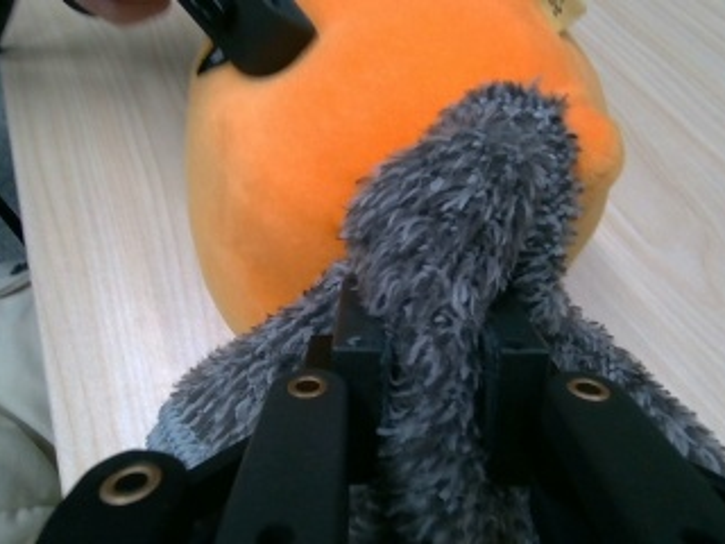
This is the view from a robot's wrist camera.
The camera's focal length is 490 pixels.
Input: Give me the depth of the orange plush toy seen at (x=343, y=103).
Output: Approx. 4.5 in.
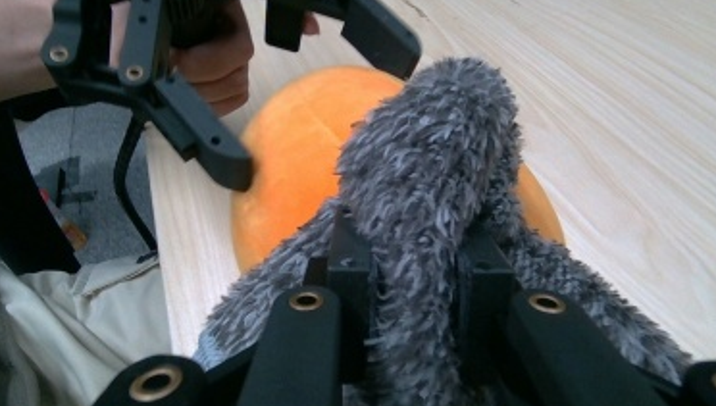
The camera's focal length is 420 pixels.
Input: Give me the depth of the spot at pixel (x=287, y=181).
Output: Approx. 4.8 in.
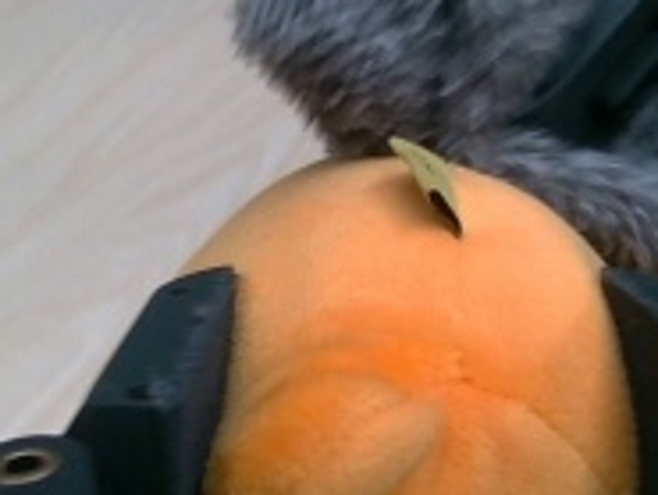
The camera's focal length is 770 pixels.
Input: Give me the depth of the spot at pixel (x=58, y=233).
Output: Approx. 11.2 in.
